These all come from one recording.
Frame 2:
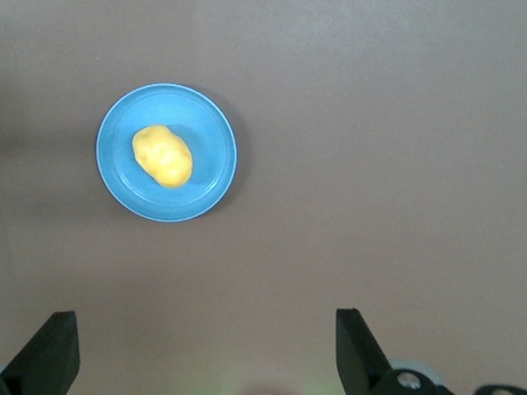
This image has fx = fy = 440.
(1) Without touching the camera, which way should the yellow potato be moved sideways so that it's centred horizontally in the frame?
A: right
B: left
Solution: A
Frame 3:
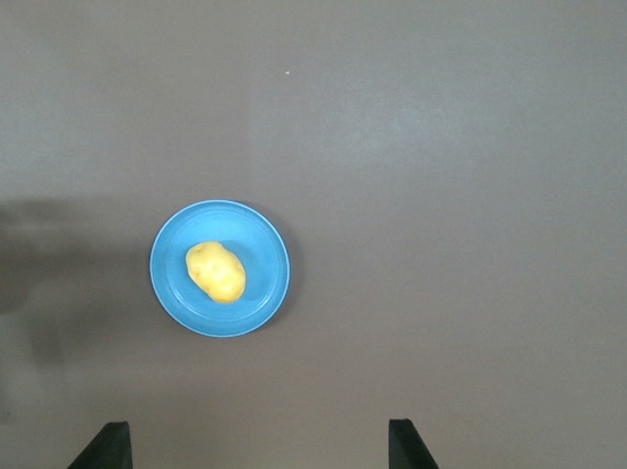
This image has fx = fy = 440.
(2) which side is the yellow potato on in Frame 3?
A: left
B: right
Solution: A
